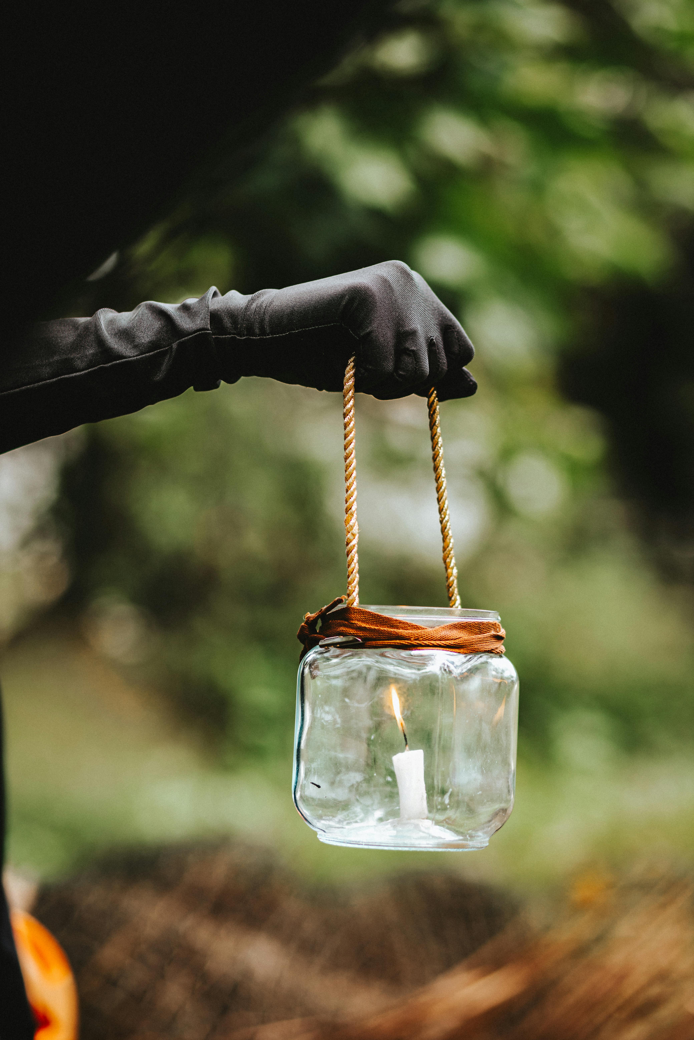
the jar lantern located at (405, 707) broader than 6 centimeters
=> Yes.
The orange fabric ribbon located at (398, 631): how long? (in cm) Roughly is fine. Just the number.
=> 10
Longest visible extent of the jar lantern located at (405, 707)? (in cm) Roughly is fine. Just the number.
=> 26
